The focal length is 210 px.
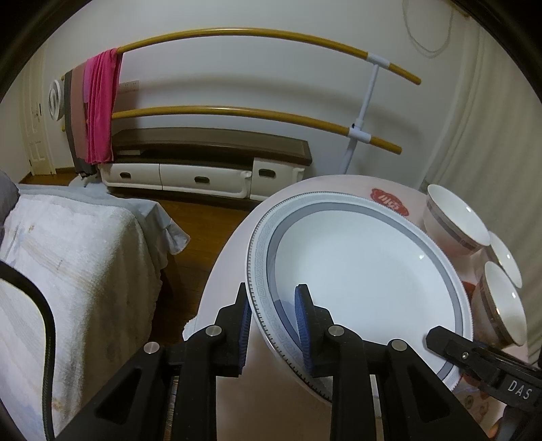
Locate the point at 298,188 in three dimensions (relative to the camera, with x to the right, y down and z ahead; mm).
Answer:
(38, -70, 291)

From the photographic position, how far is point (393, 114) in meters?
1.083

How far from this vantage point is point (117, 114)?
2.809 ft

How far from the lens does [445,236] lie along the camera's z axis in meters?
0.185

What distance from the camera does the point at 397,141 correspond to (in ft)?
3.981

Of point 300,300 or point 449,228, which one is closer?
point 300,300

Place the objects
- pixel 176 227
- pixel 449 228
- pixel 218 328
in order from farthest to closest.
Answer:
1. pixel 176 227
2. pixel 449 228
3. pixel 218 328

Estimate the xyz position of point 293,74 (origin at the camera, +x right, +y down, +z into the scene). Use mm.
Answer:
(133, -991, 990)

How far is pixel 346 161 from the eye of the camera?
110.8 centimetres

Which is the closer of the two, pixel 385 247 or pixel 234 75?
pixel 385 247

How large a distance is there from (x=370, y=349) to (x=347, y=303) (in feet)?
0.280

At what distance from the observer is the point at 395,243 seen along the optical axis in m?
0.190

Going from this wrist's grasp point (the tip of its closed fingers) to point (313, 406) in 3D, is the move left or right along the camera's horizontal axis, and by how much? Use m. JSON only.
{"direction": "right", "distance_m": 0.027}

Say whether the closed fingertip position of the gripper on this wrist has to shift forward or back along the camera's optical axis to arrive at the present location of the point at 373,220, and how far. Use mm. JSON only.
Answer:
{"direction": "forward", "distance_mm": 72}

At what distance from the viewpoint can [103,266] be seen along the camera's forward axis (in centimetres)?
35.6

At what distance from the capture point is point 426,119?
103.1 centimetres

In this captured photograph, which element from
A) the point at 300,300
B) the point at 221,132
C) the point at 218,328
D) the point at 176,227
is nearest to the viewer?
the point at 218,328

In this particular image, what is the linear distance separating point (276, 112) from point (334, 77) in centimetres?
52.7

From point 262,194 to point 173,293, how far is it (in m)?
0.745

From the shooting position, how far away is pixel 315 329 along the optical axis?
78 millimetres

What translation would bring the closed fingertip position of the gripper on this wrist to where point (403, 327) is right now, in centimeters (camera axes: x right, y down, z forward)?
(10.6, 3.8, 0.4)

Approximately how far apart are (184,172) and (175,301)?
74.0 centimetres

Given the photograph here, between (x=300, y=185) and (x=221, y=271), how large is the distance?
0.185m

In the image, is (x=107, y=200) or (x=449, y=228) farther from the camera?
(x=107, y=200)

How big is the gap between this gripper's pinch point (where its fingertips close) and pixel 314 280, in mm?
41

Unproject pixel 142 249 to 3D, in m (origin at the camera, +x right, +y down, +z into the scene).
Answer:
(-0.374, 0.034, 0.521)

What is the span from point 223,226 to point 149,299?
27.72 inches
